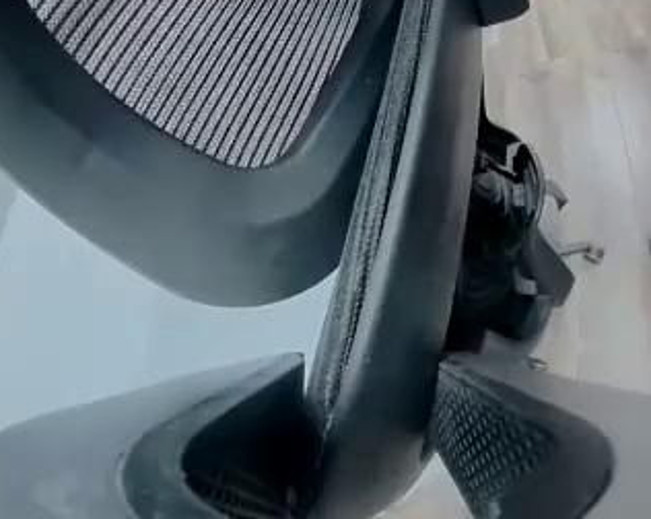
Q: For this image, determine the depth of the spot at pixel <493, 52>.
A: It's about 107.7 cm away.
Q: For this image, determine the depth of the spot at pixel <507, 42>.
A: It's about 101.8 cm away.
Q: For this image, determine the depth of the spot at pixel <139, 355>.
A: It's about 105.2 cm away.
